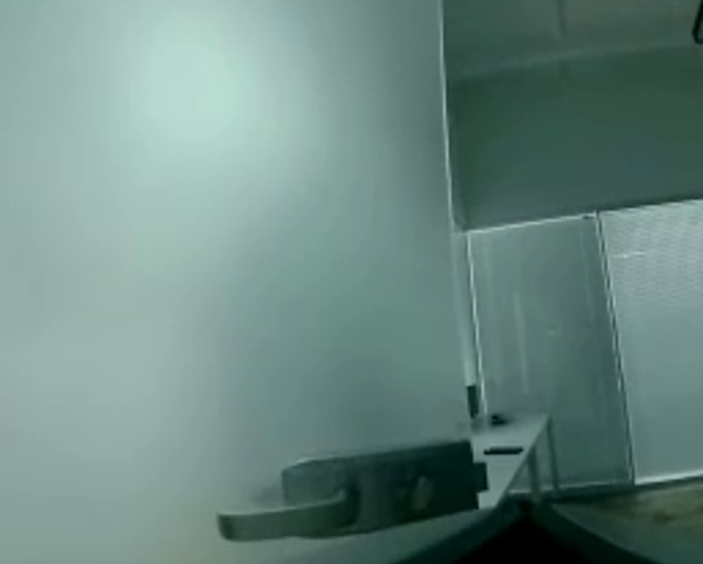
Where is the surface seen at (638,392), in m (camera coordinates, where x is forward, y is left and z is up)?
(2.486, -2.083, -0.855)

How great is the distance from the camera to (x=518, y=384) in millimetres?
3043

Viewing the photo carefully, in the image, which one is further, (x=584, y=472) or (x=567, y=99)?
(x=567, y=99)

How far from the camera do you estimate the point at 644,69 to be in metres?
2.85

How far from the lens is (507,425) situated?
2.43 metres

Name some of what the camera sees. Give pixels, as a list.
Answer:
- door (146, 247)
- handle (343, 505)

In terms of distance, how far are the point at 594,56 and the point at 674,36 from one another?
0.72m

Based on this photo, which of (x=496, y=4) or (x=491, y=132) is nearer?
(x=496, y=4)

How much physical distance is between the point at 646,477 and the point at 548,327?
1444 mm

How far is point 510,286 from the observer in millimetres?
3245

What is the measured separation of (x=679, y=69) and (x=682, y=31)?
43.7cm

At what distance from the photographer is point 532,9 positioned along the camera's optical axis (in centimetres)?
263.7

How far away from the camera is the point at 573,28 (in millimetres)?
2710

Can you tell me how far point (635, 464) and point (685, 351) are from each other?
0.97m

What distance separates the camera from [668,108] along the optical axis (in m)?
2.69

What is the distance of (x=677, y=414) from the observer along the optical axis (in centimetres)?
228.0

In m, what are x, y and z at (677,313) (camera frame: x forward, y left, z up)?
(2.441, -2.417, -0.228)

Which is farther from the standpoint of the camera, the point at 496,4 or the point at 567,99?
the point at 567,99
